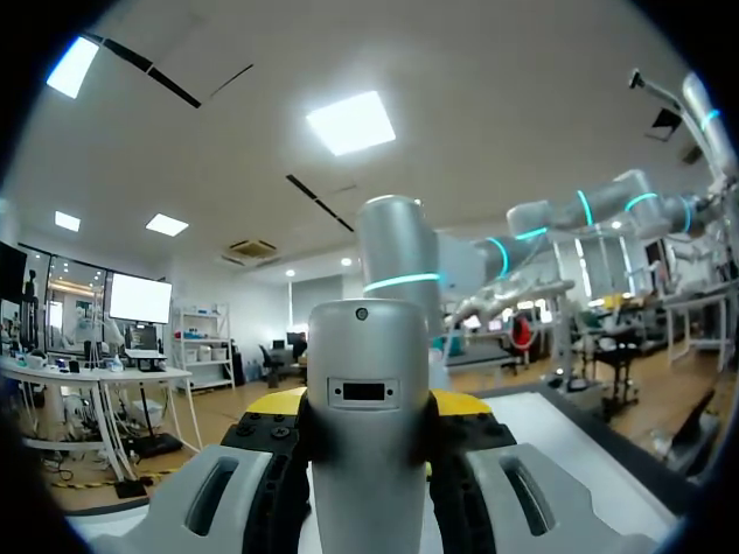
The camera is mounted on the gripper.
Let me know the depth of the spot at x=265, y=317. Give it in feet.
Answer:
18.1
Which of these two is further from the camera: the probe seen at x=368, y=462, the spot at x=315, y=183?
Answer:
spot at x=315, y=183
the camera and the spot at x=504, y=195 less than 4.5ft apart? Answer yes or no.
Answer:
no
